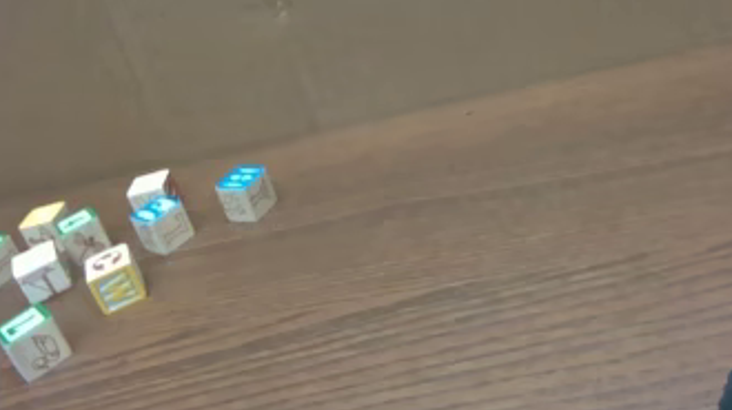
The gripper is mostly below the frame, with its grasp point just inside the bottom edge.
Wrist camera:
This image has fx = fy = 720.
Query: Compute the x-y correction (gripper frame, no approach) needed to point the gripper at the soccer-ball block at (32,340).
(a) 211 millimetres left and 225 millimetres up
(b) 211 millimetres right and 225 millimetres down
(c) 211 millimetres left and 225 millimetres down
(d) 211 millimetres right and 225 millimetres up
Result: c
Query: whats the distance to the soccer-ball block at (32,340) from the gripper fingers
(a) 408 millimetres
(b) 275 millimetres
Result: a
